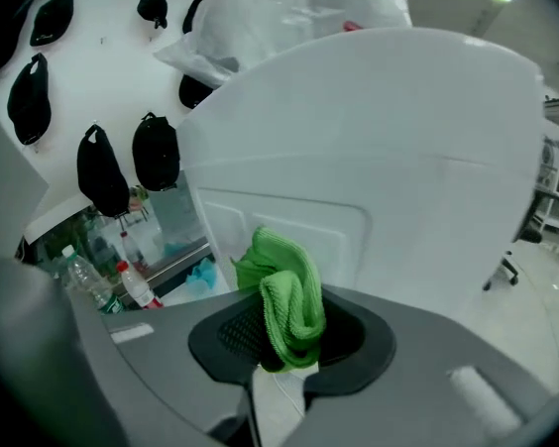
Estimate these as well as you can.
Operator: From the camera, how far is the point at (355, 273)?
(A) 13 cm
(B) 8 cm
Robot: B
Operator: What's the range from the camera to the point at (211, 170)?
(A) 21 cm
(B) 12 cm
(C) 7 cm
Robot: B
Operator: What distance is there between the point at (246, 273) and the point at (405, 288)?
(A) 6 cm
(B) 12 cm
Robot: B
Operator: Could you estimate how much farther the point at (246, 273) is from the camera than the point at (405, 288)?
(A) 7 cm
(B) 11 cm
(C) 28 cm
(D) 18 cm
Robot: A
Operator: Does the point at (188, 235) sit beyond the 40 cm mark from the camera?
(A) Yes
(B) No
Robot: A
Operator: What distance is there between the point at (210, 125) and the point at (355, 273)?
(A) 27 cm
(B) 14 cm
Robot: B
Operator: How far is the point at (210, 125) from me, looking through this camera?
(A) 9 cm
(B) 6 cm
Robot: A
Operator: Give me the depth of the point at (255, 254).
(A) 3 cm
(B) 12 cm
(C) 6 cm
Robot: B
